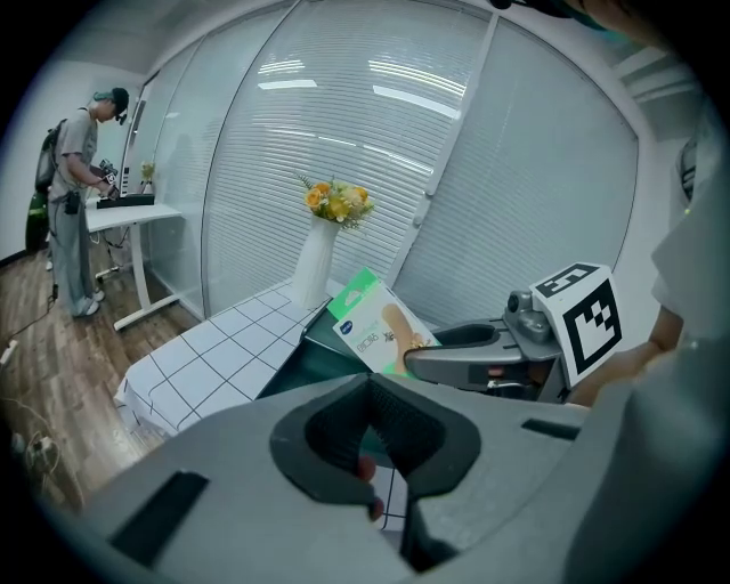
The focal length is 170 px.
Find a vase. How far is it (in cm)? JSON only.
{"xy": [308, 292], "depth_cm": 43.1}
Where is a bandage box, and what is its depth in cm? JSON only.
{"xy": [376, 325], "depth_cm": 16.7}
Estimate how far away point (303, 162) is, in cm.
56.9
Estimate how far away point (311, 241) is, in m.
0.393
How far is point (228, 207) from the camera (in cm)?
69.0
